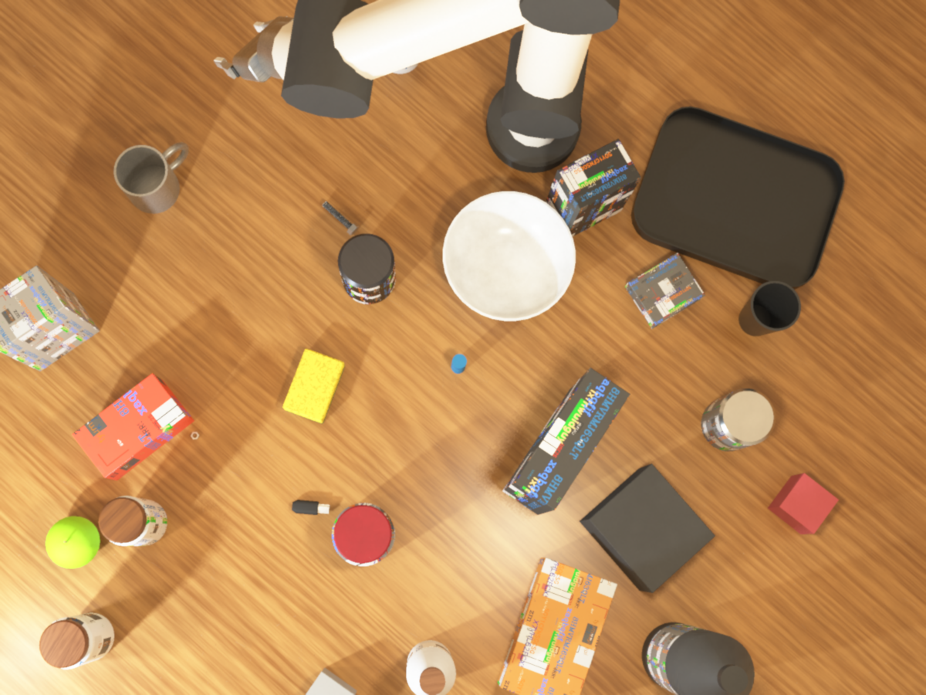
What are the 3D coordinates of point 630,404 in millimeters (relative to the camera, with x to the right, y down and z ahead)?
(231, 78, 1684)

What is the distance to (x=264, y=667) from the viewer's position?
1608mm

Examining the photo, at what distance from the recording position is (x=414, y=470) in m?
1.658

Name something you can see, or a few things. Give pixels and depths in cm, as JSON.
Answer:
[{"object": "plug", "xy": [309, 507], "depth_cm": 163.1}, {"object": "bottle", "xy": [430, 669], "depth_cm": 139.1}]

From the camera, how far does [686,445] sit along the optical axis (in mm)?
1678

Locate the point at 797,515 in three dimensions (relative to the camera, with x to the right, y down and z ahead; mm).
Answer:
(442, 222, 1611)

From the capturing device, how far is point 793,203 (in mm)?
1738

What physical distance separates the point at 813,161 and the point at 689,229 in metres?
0.209

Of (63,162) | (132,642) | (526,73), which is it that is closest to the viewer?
(526,73)

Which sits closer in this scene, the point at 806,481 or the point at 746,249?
the point at 806,481

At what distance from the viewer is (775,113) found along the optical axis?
1.763m

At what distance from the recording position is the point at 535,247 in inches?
67.30

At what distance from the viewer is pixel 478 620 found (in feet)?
5.343

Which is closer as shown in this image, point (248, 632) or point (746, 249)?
point (248, 632)

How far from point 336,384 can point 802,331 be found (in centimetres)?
65.4

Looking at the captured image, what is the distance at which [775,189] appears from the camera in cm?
174.0

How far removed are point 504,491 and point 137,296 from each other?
0.571 meters

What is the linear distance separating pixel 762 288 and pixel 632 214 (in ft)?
0.702
